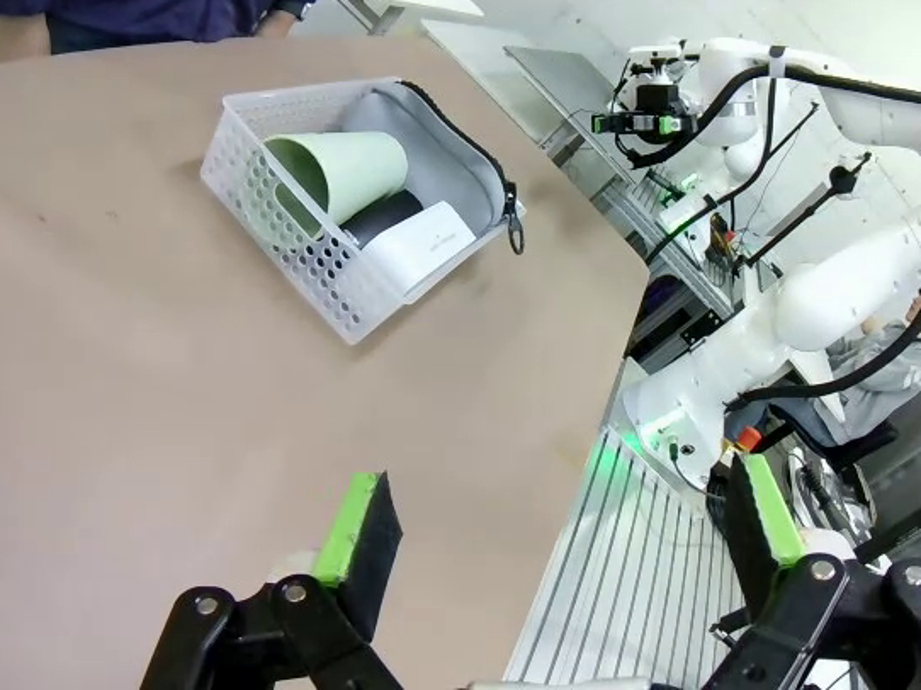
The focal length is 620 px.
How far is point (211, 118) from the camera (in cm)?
51.2
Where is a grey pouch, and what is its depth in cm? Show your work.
Pixel: (451, 170)
Edges: (418, 198), (472, 140)
Span in pixels = √((472 − 418)² + (198 − 140)²) = 79 px
Actual span ≈ 8.1 cm
Depth = focal length × actual span / span in pixels = 620 × 8.1 / 79 = 63.6 cm
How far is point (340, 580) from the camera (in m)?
0.10
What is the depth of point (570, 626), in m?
0.61
